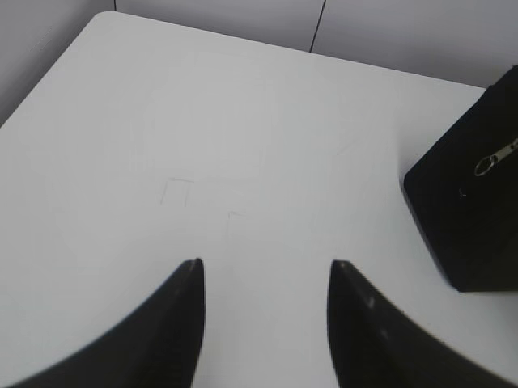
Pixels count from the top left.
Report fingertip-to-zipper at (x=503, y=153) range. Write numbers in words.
Thirty centimetres

